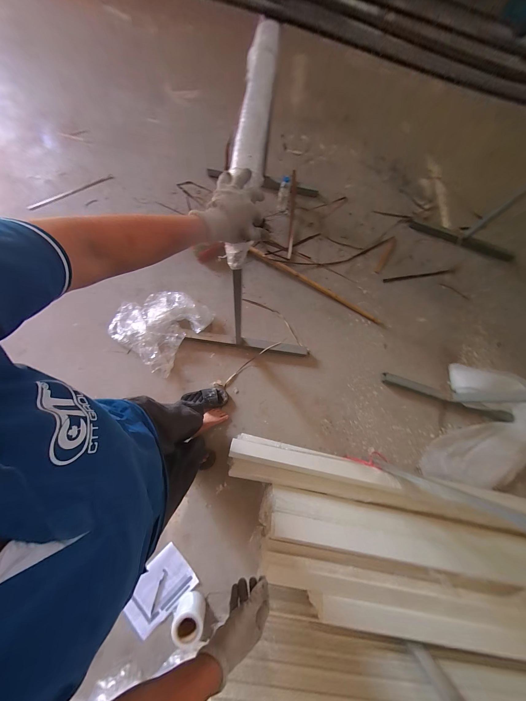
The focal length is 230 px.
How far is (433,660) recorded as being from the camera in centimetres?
75.0

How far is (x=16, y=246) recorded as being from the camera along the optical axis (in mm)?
205

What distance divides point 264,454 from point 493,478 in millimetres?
1159

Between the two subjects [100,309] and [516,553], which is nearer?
[516,553]

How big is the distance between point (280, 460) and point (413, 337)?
1.043 m

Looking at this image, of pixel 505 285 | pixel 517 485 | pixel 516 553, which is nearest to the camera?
pixel 516 553

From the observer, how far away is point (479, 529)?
1008mm

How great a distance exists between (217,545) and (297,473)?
1.691 ft

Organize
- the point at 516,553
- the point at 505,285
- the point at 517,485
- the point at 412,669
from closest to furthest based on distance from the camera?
the point at 412,669
the point at 516,553
the point at 517,485
the point at 505,285

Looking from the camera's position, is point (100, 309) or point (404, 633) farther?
point (100, 309)

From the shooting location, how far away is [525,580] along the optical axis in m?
0.842

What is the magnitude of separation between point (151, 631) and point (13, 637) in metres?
1.276

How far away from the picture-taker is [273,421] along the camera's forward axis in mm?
1253

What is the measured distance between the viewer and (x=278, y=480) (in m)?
1.020

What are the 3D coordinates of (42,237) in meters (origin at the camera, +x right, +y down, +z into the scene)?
(-0.223, -0.114, 0.231)

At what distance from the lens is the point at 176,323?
1.259 metres

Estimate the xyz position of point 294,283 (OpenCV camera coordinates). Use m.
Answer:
(0.192, -0.411, 1.408)

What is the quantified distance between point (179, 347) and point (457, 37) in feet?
5.053

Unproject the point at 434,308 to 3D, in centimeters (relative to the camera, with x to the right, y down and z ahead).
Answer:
(103.1, -25.2, 137.7)

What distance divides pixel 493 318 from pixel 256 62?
170.9 cm

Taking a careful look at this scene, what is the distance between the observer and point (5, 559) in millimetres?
135

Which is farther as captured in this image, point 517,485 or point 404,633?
point 517,485

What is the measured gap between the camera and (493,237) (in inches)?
53.42
